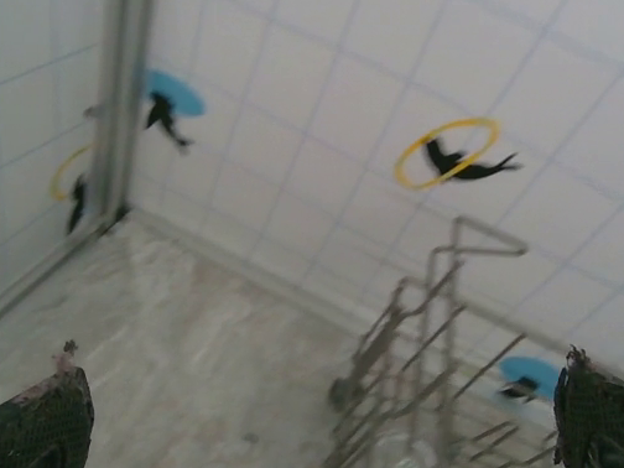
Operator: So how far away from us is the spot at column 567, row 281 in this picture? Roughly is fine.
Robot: In camera coordinates, the spot at column 567, row 281 has a depth of 501mm.
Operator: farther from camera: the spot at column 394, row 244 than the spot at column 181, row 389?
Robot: Yes.
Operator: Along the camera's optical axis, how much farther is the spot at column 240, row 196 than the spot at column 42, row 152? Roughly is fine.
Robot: Behind the spot at column 42, row 152, at a greater camera distance, sits the spot at column 240, row 196, by 104mm.
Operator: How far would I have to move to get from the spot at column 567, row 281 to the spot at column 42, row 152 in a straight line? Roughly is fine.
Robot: The segment joining the spot at column 567, row 281 and the spot at column 42, row 152 has a length of 543mm.
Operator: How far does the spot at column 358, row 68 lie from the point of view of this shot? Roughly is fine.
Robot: Looking through the camera, the spot at column 358, row 68 is about 442mm away.
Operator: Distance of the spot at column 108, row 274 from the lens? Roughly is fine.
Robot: From where the picture was taken, the spot at column 108, row 274 is about 526mm away.
